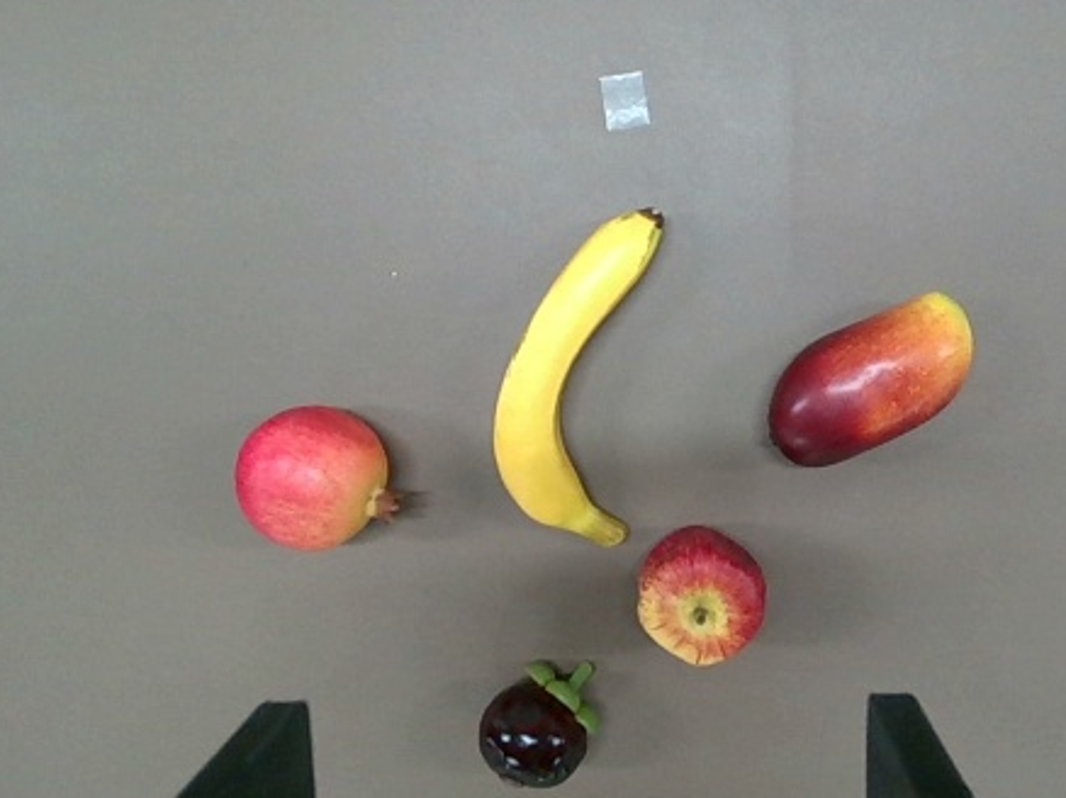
<question>Taking the small red apple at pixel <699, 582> as the reference point, is the dark purple fruit at pixel <536, 723> to the right or to the left in the picture?</question>
<answer>left</answer>
<question>width of the dark purple fruit at pixel <536, 723> less than 1 inch? (yes/no)</question>
<answer>No</answer>
<question>From this view, does the small red apple appear narrower than 1 inch? (yes/no)</question>
<answer>No</answer>
